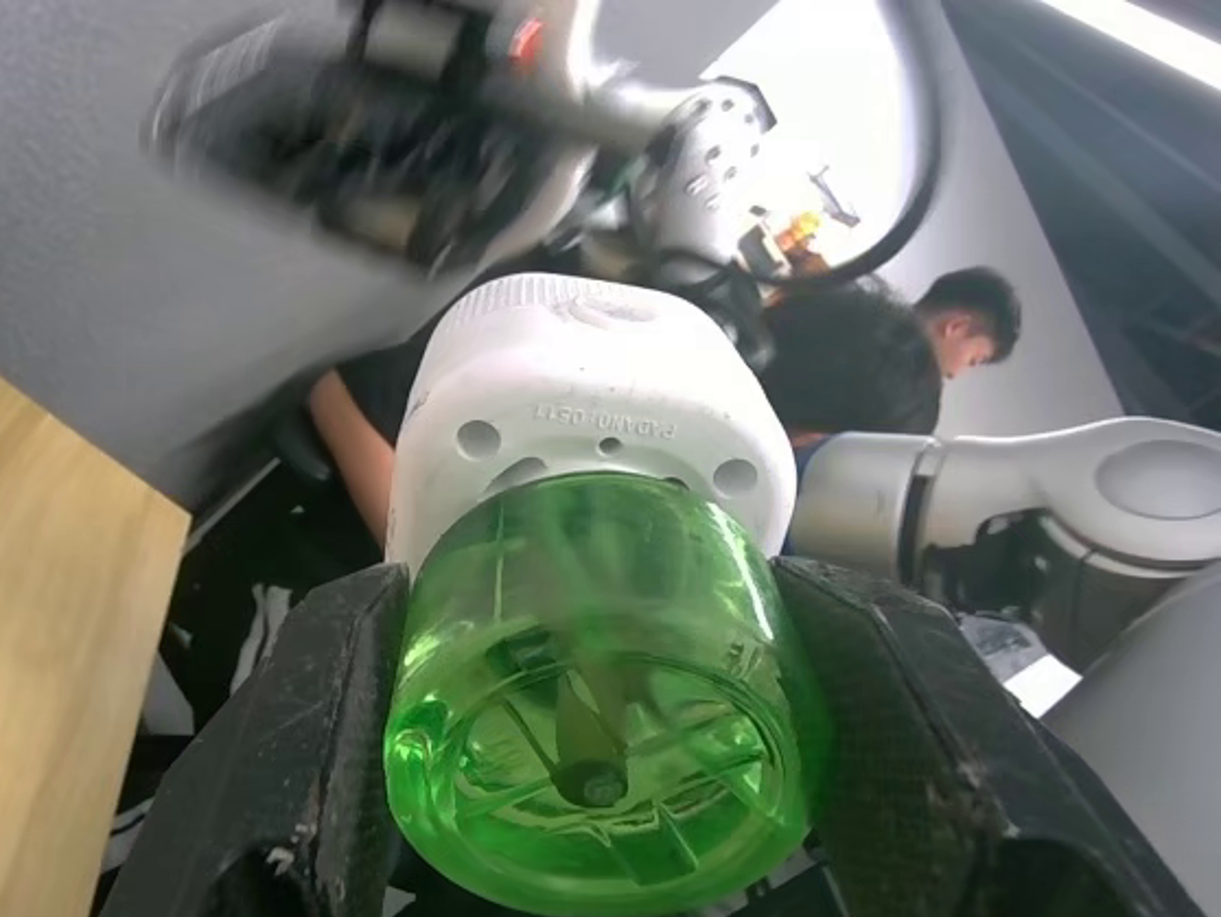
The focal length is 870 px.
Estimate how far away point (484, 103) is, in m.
0.18
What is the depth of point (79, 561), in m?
0.45
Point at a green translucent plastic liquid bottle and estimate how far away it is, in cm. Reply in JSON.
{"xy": [596, 756], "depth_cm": 8.4}
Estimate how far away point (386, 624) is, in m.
0.09
